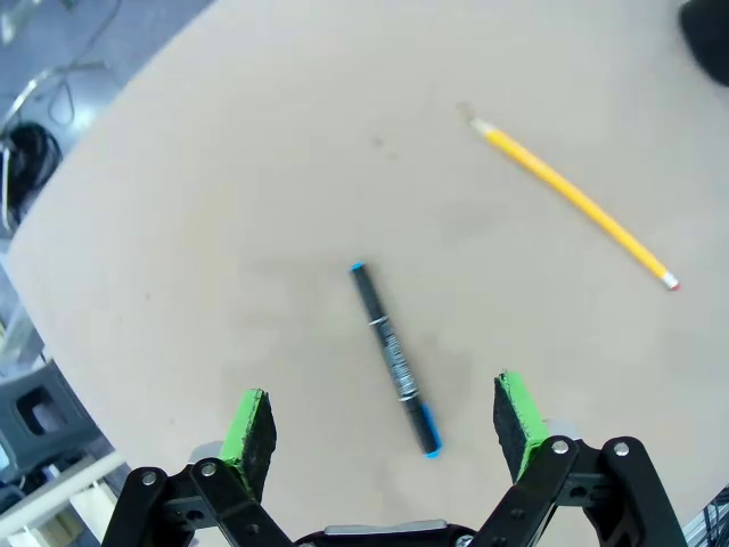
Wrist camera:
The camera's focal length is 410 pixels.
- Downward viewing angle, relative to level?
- 83°
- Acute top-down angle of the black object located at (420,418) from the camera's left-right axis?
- 66°
